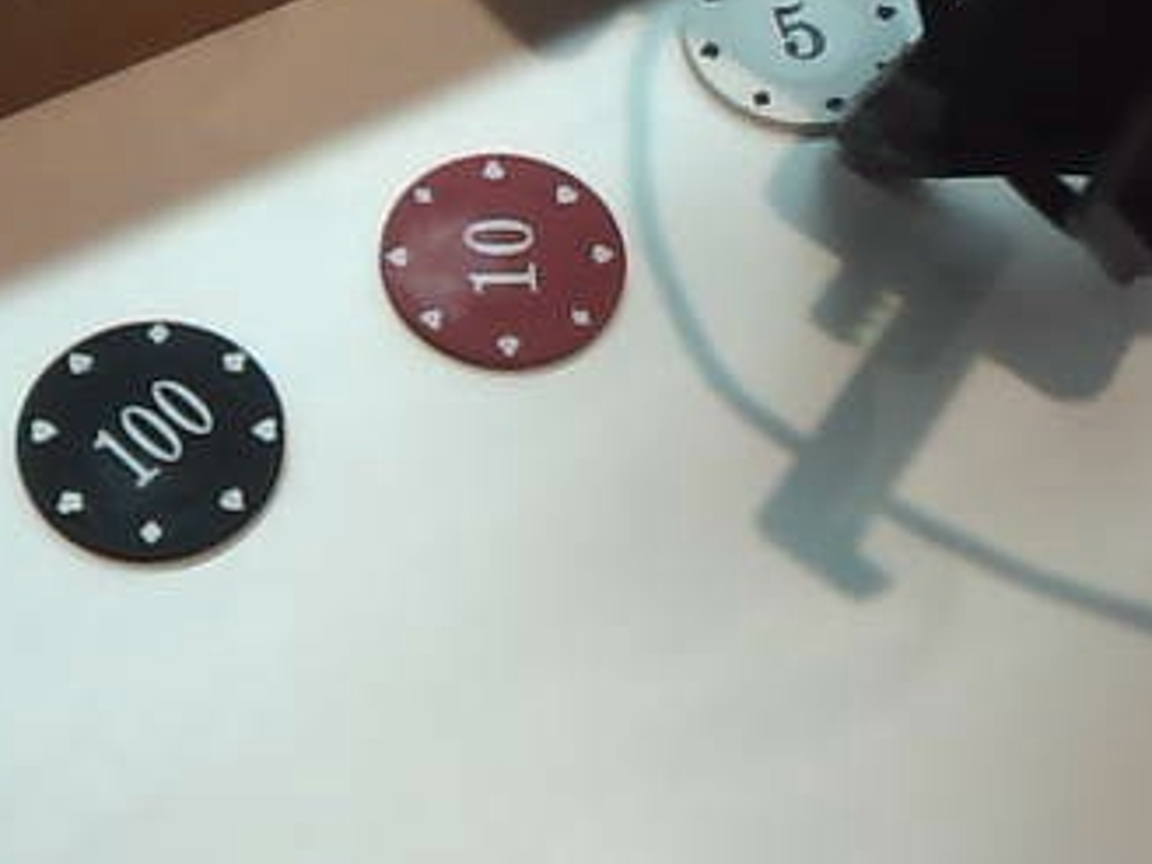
**the black chip seen at <145, 442> how wide
(A) 1.0 inches (B) 3.2 inches (C) 1.5 inches (D) 2.2 inches**
C

**What's the z-distance of the black chip seen at <145, 442> from the camera?
(A) 5.7 inches (B) 9.0 inches (C) 3.5 inches**
B

